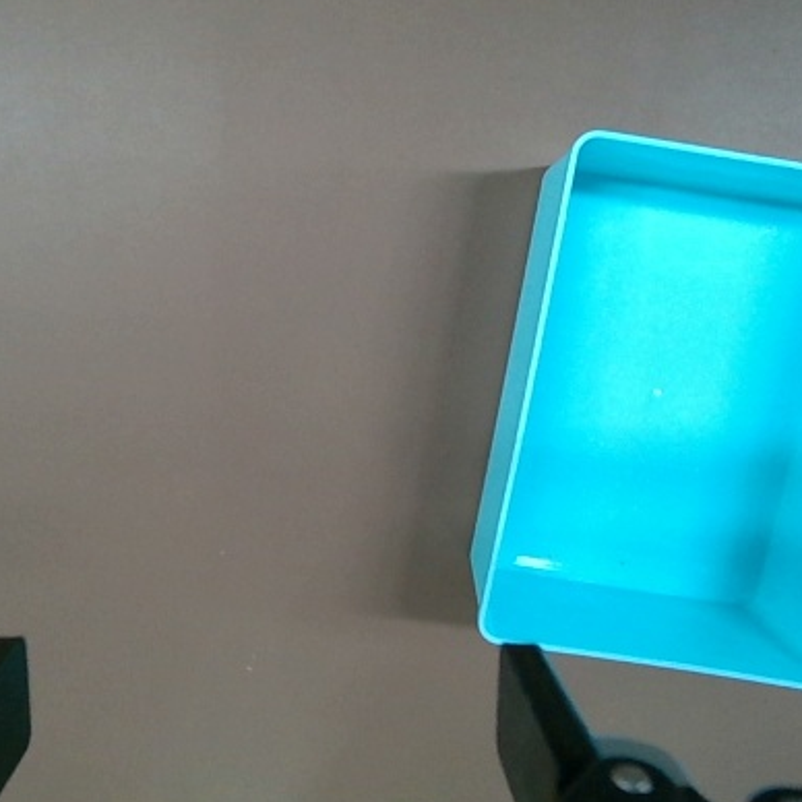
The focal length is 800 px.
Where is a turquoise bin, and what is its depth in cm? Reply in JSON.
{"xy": [734, 313], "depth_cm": 56.9}
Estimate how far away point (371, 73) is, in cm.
55.1
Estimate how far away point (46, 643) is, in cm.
62.1
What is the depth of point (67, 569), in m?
0.611
